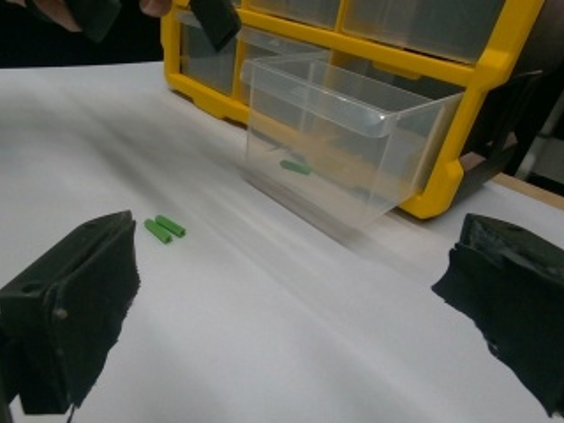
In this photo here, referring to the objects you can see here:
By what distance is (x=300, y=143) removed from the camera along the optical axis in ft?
0.88

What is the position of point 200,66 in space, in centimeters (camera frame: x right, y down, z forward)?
(-10.3, -18.2, 47.2)

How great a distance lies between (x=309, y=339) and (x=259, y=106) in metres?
0.17

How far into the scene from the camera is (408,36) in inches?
11.40

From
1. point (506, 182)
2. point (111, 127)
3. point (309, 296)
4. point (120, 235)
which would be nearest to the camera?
point (120, 235)

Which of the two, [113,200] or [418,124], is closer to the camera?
[418,124]

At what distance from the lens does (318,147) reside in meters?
0.26

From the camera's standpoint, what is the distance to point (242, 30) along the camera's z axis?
388 mm

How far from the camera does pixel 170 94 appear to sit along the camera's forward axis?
50.8 cm

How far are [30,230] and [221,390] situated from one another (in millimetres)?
164

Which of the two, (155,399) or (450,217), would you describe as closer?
(155,399)

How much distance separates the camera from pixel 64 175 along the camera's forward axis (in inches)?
11.62

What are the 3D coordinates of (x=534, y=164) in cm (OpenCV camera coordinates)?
(119.7, -22.2, 189.7)

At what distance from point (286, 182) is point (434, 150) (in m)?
0.11

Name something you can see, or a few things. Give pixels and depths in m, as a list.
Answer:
- loose pegs (164, 235): 0.248 m
- drawer (341, 143): 0.243 m

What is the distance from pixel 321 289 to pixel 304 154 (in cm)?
9.4

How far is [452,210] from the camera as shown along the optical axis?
1.148ft

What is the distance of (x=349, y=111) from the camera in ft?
0.72
